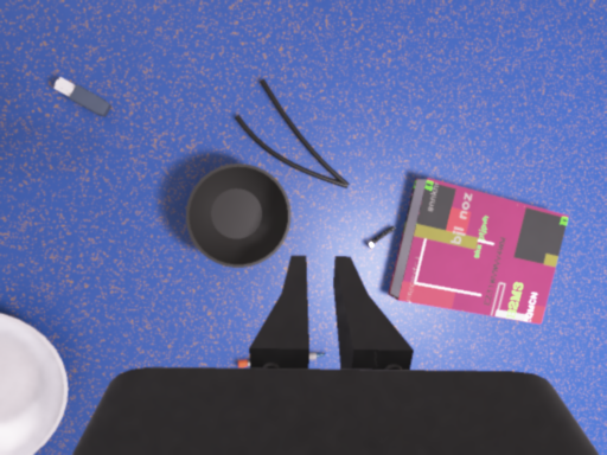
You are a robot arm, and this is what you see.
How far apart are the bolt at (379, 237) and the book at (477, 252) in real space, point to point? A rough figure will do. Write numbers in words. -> Five inches
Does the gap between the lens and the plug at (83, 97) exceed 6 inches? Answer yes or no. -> Yes
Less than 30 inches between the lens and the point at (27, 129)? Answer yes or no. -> Yes
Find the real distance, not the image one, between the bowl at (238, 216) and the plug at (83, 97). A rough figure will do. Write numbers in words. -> Seven inches
